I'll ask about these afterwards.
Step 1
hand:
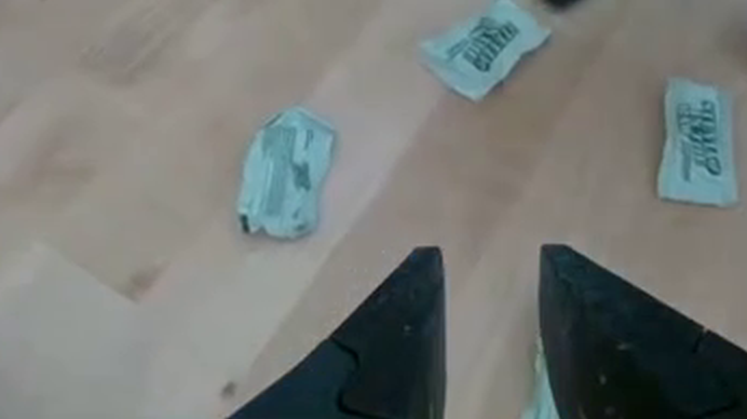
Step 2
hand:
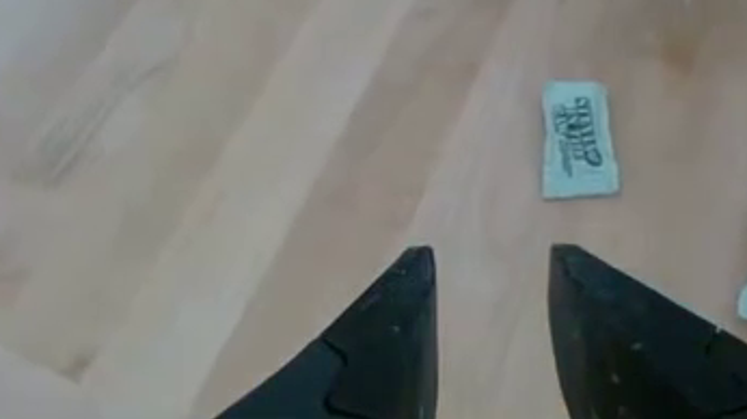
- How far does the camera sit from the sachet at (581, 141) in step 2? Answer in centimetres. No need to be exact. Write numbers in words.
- Thirty-one centimetres
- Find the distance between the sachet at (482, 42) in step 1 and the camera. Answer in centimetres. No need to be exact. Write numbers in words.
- Thirty-one centimetres
